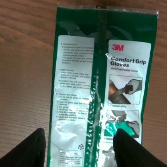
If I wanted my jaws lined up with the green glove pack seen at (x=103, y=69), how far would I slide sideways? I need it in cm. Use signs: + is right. 3.3
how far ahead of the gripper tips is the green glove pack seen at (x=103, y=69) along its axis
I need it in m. 0.117
